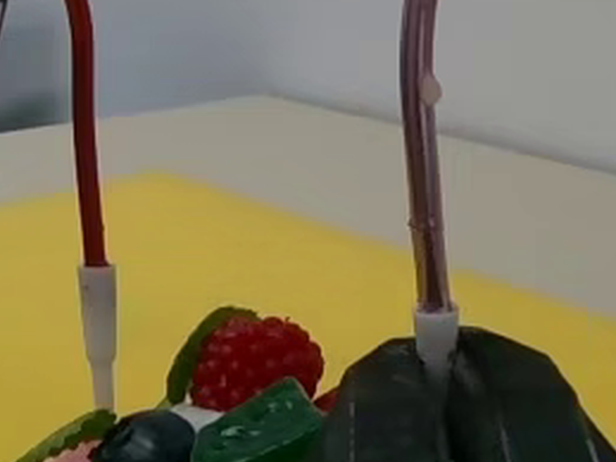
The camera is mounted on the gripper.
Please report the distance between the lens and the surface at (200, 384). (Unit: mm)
Approximately 143mm.
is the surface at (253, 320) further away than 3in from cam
yes
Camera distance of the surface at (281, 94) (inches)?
It's roughly 37.3in from the lens.
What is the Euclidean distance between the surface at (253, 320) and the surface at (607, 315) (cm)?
It comes to 27.5cm.
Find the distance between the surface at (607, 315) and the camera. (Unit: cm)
The depth is 38.8cm.
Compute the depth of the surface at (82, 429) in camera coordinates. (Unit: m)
Depth: 0.143m.
